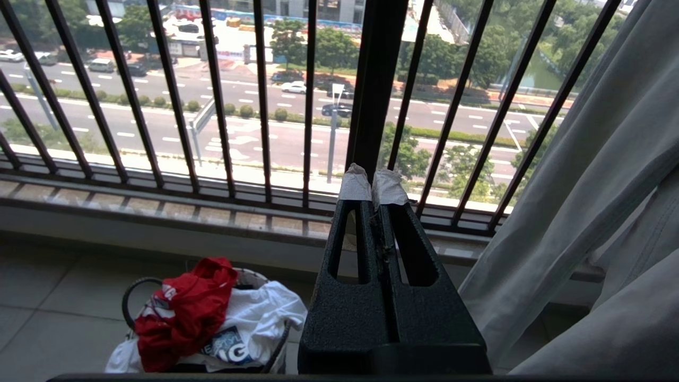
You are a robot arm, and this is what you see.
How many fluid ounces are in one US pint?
16 fluid ounces
I want to know how far the point located at (260, 312) is from the camera. In centimeters, please.
85.1 cm
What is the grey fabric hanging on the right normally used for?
Covering a window or door to block light
From where this photo was taken, how far away is the point at (79, 101)? In centimeters, please.
104.1 cm
Now find how far the point at (337, 77) is from the point located at (260, 312). In centimeters, please.
63.8 cm
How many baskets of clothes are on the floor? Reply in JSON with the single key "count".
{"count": 1}
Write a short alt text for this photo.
A black gripper points towards a barred balcony overlooking a wide road, with a basket of clothes on the floor.
Let me check the distance from the point at (529, 331) to the point at (646, 152). In centimeters, please.
103.7 cm
